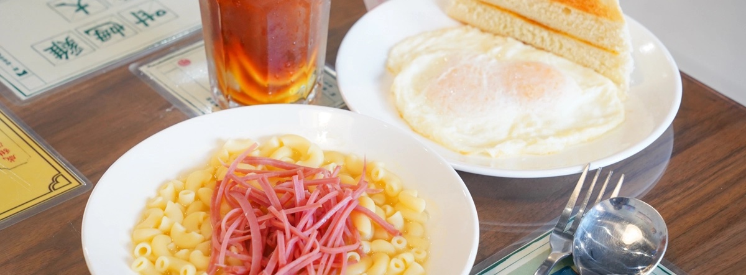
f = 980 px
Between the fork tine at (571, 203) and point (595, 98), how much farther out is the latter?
3.3 in
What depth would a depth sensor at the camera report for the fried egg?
22.1 in
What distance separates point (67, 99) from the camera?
21.6 in
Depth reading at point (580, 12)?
23.3 in
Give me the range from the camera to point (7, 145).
20.3 in
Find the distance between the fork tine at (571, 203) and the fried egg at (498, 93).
3.8 in
